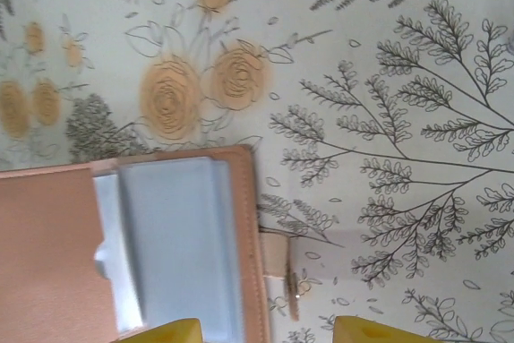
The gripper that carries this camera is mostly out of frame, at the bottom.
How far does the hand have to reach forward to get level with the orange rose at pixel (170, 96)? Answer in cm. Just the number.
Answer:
11
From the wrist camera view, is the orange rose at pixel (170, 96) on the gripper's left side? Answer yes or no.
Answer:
Yes.
